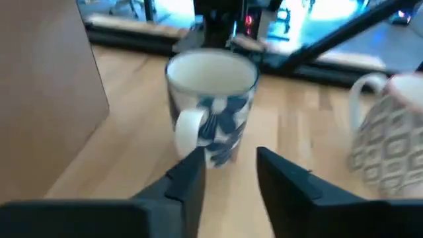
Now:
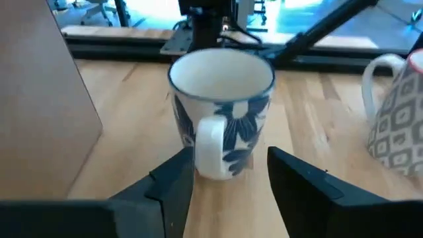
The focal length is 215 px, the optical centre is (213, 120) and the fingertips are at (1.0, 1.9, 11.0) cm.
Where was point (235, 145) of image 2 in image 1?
[216, 136]
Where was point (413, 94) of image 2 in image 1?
[385, 113]
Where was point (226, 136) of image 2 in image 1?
[207, 127]
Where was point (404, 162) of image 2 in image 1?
[375, 176]
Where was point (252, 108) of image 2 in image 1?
[230, 104]
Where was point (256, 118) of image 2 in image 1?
[236, 114]
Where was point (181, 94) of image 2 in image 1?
[173, 86]
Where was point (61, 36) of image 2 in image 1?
[83, 27]
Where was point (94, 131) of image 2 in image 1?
[101, 111]
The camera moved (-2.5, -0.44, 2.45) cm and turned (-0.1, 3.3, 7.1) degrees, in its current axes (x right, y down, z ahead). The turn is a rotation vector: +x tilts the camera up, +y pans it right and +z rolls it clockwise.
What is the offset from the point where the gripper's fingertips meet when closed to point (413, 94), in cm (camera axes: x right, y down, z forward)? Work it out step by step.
Match in image 1: (385, 113)
Lens distortion: small
Corrected for the turn = (385, 113) rotated by (0.1, -3.3, -7.1) degrees = (364, 93)
Parallax in x = 364 - 413 = -49 px
Pixels from centre = 364 - 213 = 151 px
Depth = (focal length × move right - pixels from centre × move ahead) / parallax = (215 × (-2.5) - 151 × 2.45) / (-49) = (-537.5 - 369.95) / (-49) = -907.45 / (-49) = 18.5 cm
Right of the camera ≈ 17.5 cm
Down from the camera ≈ -2.3 cm
From the fingertips = (right, down, depth) - fingertips = (17.5, -2.3, 18.5) - (1.0, 1.9, 11.0) = (16.5, -4.2, 7.5) cm
Between the fingers? no
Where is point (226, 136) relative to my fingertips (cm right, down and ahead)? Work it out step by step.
Match in image 1: (207, 127)
Lens distortion: small
Corrected for the turn = (207, 127) rotated by (0.1, -3.3, -7.1) degrees = (195, 128)
Parallax in x = 195 - 226 = -31 px
Pixels from centre = 195 - 213 = -18 px
Depth = (focal length × move right - pixels from centre × move ahead) / parallax = (215 × (-2.5) - (-18) × 2.45) / (-31) = (-537.5 - (-44.1)) / (-31) = -493.4 / (-31) = 15.9 cm
Right of the camera = (x - centre x) × depth / focal length = (226 - 213) × 15.9 / 215 = 1.0 cm
Down from the camera = (y - centre y) × depth / focal length = (136 - 120) × 15.9 / 215 = 1.2 cm
From the fingertips = (right, down, depth) - fingertips = (1.0, 1.2, 15.9) - (1.0, 1.9, 11.0) = (0.0, -0.7, 4.9) cm
Between the fingers? no
